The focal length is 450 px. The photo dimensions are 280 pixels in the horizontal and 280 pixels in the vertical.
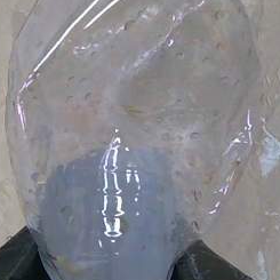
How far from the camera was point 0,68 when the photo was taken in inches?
12.27

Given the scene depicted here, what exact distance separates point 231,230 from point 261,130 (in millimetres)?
63

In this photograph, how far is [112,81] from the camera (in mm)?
84

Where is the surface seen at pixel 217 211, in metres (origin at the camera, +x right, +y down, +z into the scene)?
(0.047, 0.043, 0.268)

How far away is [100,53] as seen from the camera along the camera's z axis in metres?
0.082

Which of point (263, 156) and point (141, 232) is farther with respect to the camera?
point (263, 156)

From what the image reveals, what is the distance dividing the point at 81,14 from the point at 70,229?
4.1cm

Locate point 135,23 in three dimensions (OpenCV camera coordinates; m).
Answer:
(-0.001, -0.021, 0.082)

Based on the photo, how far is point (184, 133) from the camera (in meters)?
0.090

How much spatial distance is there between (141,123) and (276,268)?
0.682ft

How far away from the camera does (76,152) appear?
86 mm

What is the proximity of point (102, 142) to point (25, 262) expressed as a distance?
3.4cm

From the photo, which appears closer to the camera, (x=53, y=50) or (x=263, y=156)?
(x=53, y=50)

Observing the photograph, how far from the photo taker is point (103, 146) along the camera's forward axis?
0.284 ft

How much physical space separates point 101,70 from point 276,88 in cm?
21.2

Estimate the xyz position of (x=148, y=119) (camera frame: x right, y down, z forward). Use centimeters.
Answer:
(0.2, -0.4, 8.7)

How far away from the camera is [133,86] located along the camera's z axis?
0.278 ft

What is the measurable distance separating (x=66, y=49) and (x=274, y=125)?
212mm

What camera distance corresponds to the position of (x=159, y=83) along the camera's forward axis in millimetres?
86

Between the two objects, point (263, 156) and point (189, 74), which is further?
point (263, 156)

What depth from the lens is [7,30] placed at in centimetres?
31.4
